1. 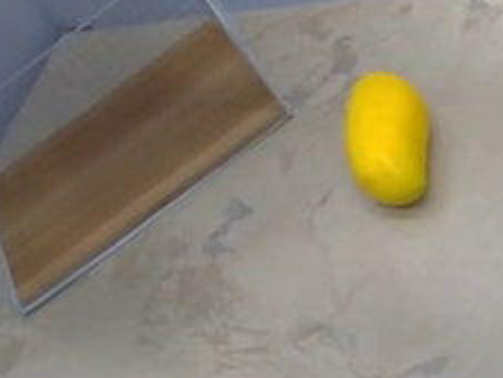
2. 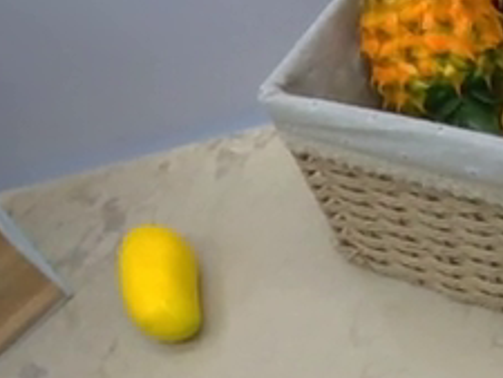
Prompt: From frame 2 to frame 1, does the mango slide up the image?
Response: yes

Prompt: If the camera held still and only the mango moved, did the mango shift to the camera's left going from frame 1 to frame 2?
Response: yes

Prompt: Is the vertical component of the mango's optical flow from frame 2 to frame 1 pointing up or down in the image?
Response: up

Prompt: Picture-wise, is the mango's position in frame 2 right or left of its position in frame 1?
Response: left

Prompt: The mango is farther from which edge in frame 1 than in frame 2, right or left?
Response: left

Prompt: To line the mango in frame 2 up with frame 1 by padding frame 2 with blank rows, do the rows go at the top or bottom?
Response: bottom

